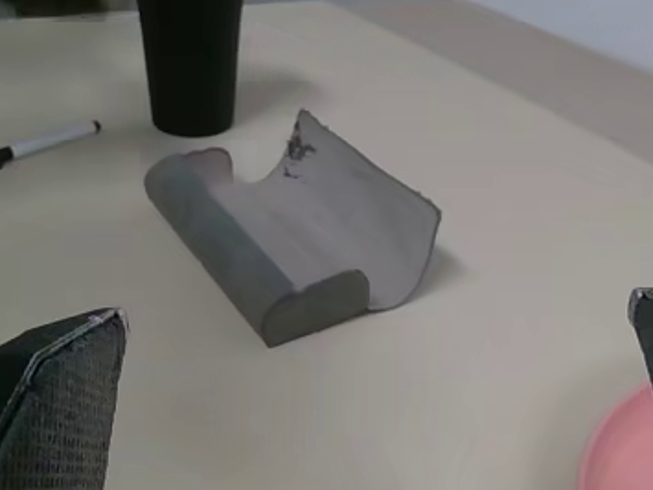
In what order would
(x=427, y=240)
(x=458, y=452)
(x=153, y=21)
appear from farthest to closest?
1. (x=153, y=21)
2. (x=427, y=240)
3. (x=458, y=452)

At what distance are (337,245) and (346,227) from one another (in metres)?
0.021

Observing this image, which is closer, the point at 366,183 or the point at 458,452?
the point at 458,452

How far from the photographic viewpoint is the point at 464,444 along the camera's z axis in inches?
11.20

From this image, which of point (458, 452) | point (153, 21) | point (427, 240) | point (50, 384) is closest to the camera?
point (50, 384)

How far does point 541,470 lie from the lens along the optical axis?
0.275 metres

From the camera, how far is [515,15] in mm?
857

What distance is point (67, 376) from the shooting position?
7.8cm

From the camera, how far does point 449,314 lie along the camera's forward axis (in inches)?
14.15

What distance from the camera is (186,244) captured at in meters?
0.390

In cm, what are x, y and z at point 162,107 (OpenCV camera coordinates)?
(-11.3, -9.4, 50.5)

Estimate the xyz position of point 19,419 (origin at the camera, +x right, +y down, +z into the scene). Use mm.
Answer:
(-29, 16, 66)

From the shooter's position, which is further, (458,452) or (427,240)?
(427,240)

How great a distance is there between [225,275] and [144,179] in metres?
0.105

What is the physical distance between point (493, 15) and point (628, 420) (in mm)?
692

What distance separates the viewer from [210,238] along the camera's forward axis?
36.9cm

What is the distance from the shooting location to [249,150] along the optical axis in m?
0.505

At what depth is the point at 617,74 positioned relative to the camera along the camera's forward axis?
72.3cm

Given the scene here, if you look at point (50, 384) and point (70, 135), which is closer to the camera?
point (50, 384)

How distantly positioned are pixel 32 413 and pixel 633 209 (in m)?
0.463

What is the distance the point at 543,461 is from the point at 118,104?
16.46 inches

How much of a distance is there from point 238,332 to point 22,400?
27.0cm

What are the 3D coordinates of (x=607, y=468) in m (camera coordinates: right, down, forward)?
(0.102, 0.082, 0.262)
